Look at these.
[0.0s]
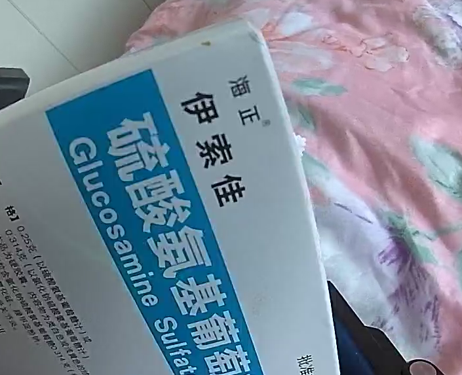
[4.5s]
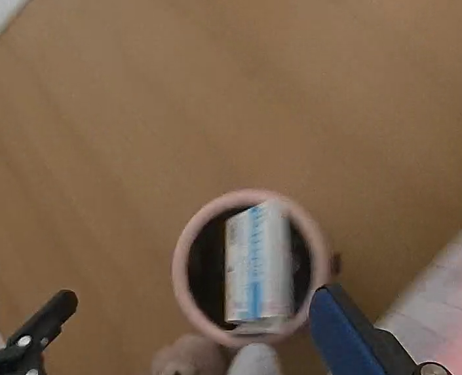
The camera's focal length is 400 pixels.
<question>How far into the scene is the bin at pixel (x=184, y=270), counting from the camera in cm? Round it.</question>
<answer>47</answer>
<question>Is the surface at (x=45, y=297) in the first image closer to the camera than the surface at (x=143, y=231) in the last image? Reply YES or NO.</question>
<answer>YES</answer>
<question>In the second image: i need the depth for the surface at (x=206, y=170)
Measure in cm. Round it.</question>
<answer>73</answer>
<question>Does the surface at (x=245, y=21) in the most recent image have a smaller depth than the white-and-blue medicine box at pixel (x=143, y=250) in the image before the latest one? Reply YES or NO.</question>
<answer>NO</answer>
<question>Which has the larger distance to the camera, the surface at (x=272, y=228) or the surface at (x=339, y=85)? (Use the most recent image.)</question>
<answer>surface at (x=339, y=85)</answer>
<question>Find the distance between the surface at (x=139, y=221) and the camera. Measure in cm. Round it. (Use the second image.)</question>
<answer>75</answer>
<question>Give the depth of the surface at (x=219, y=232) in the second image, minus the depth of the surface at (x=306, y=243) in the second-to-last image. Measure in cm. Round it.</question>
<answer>43</answer>
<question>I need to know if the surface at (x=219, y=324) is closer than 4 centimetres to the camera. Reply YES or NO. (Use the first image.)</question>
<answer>NO</answer>
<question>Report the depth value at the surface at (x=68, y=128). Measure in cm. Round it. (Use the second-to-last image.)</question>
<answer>6</answer>
